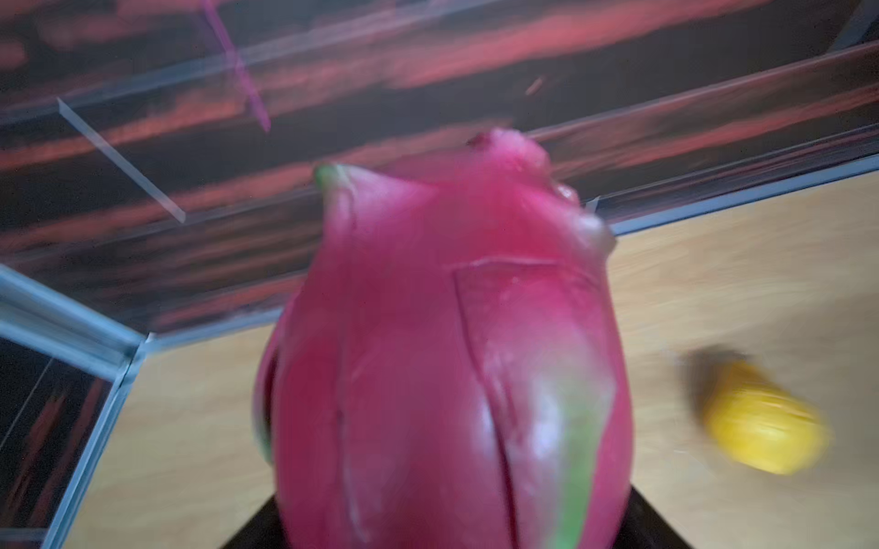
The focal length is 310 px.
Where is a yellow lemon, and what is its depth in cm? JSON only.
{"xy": [770, 431], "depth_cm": 22.0}
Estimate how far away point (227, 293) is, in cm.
37.7
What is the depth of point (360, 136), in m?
0.265
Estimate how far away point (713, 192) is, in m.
0.408
